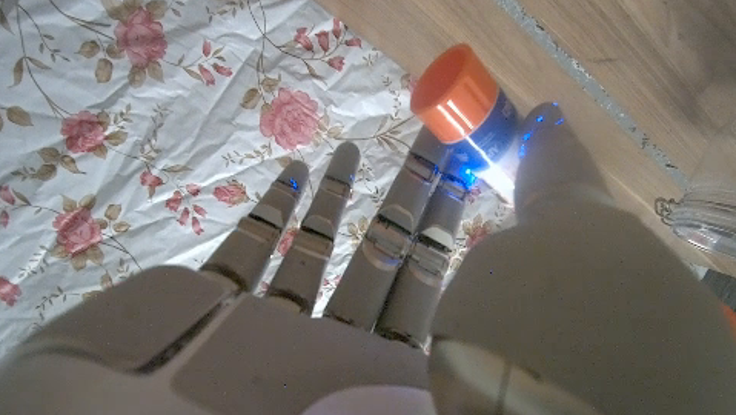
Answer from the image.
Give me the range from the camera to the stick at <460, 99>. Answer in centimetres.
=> 11 centimetres
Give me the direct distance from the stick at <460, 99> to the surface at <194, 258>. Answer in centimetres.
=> 48 centimetres
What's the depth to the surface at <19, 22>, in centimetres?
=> 39 centimetres
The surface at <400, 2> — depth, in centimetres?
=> 37 centimetres
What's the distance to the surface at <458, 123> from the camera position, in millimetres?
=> 116 millimetres
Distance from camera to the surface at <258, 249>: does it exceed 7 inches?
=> nope
